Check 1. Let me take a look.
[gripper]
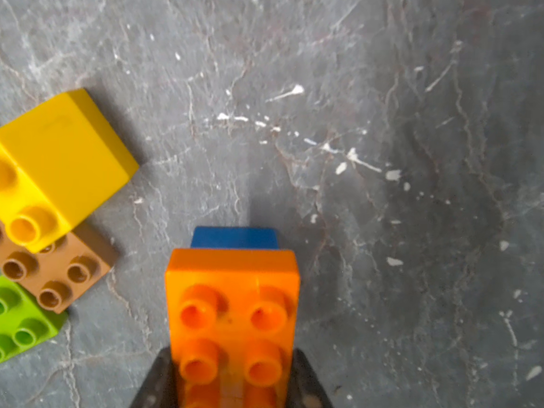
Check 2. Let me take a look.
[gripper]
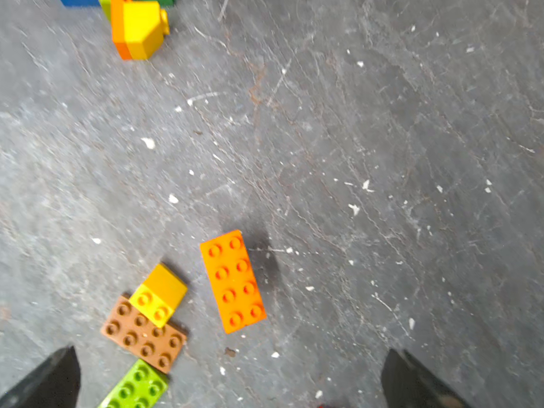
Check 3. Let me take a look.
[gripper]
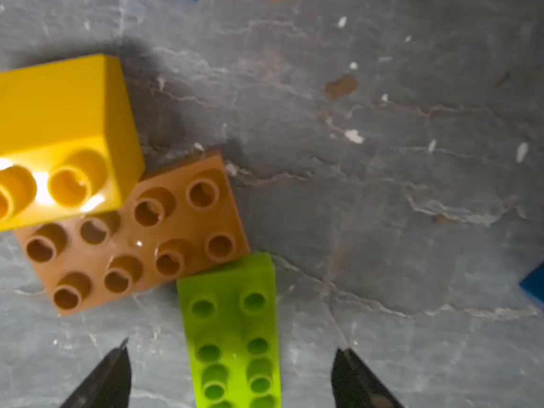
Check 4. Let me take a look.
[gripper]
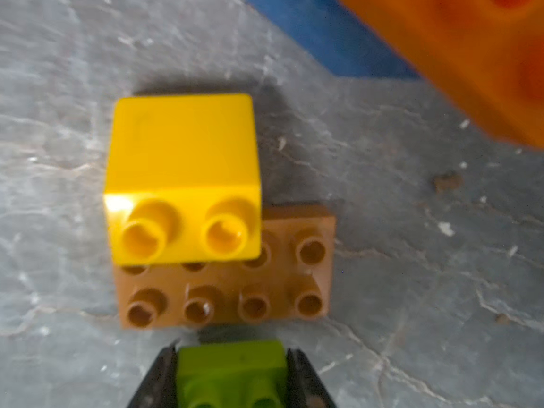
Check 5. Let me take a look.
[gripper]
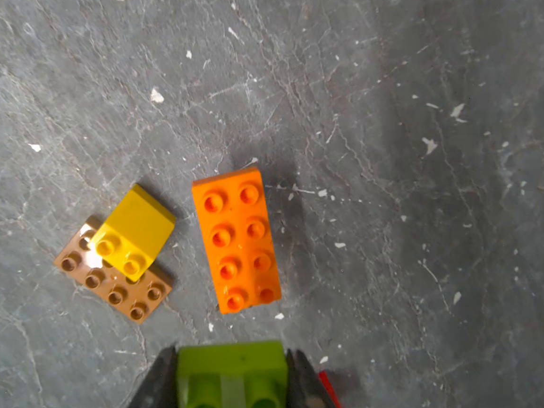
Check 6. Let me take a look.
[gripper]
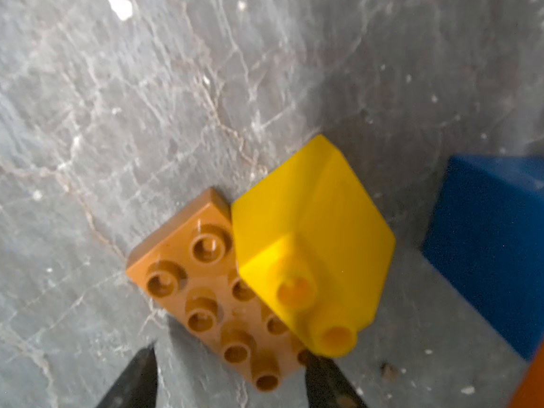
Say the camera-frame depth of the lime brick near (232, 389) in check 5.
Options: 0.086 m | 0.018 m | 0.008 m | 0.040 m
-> 0.086 m
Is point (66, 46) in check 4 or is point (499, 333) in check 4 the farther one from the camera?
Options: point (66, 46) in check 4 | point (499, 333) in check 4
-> point (499, 333) in check 4
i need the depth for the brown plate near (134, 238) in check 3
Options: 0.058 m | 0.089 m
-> 0.089 m
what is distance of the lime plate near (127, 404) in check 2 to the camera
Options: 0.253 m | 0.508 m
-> 0.253 m
